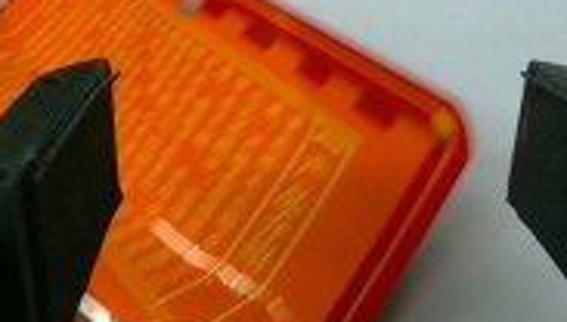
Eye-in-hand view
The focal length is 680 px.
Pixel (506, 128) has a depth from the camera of 0.157 metres.
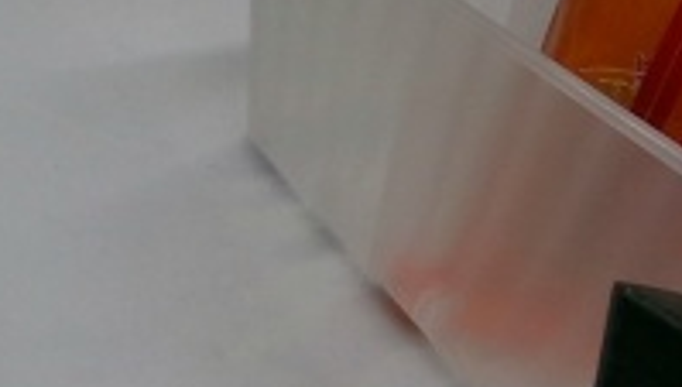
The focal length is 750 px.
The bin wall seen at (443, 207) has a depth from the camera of 0.183 metres.
